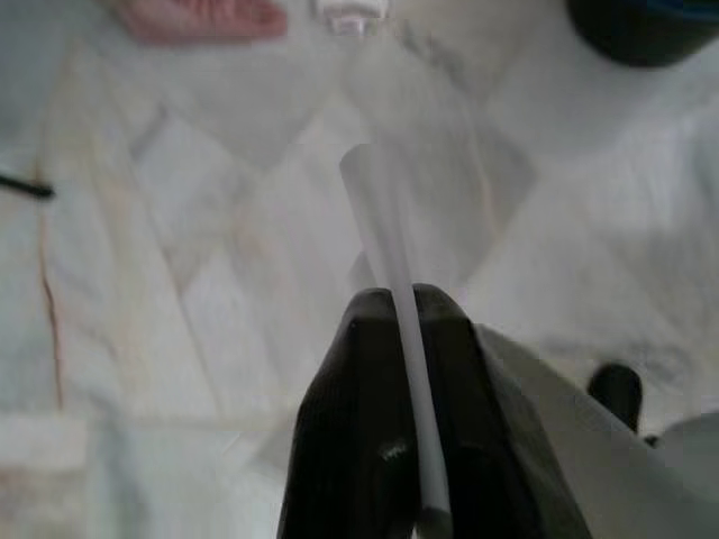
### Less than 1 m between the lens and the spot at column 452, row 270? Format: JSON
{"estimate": true}

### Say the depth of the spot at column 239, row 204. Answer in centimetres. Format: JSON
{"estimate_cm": 68.4}

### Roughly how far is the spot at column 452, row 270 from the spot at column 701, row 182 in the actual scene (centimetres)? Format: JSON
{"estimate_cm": 37.6}

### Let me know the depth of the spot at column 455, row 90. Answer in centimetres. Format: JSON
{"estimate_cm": 67.2}

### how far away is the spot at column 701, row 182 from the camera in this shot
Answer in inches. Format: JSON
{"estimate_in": 25.1}

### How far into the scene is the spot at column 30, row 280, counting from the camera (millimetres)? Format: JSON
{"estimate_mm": 723}

